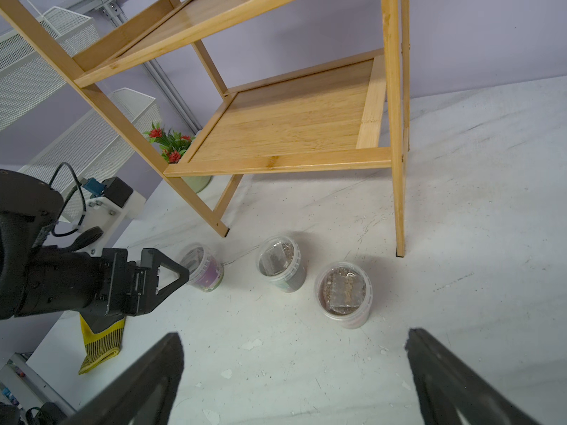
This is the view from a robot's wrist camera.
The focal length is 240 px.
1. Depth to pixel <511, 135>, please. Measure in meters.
around 0.382 m
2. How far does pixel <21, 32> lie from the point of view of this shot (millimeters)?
around 244 mm
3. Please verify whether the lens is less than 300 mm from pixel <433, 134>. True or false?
false
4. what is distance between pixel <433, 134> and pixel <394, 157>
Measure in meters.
around 0.318 m
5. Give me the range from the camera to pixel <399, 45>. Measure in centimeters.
around 14.9 cm
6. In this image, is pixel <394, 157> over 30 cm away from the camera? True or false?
false
